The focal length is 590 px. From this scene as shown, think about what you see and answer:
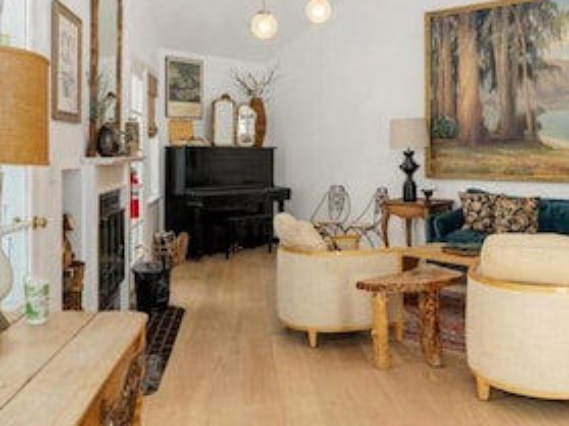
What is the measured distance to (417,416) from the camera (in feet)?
9.51

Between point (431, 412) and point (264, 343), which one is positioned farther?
point (264, 343)

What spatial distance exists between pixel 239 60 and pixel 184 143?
136 cm

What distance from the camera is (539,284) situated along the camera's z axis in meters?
2.92

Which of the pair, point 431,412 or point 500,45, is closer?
point 431,412

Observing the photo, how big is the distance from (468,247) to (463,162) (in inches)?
69.7

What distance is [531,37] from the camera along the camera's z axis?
5.57 meters

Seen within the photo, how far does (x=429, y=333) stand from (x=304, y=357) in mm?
739

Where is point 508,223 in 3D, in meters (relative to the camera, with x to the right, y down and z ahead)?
(1.97, 0.07, 5.42)

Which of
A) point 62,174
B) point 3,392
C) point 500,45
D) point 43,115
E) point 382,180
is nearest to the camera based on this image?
point 3,392

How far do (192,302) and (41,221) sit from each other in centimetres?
221

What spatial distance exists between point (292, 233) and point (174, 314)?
1.24 metres

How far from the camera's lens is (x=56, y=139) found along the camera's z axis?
3048 millimetres

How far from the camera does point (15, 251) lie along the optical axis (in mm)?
2715

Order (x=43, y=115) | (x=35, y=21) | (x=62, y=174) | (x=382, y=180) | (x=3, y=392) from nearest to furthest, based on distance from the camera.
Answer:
(x=3, y=392) < (x=43, y=115) < (x=35, y=21) < (x=62, y=174) < (x=382, y=180)

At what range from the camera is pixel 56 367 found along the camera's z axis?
1326 millimetres

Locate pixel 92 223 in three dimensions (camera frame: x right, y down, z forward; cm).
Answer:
(-122, 6, 366)

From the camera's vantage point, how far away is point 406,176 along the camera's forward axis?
641 cm

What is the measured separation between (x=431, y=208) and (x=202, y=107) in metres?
2.97

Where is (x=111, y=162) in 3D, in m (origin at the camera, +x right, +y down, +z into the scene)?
(-1.18, -0.35, 3.89)

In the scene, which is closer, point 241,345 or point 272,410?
point 272,410

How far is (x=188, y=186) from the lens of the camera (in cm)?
651

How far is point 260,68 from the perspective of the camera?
747 centimetres
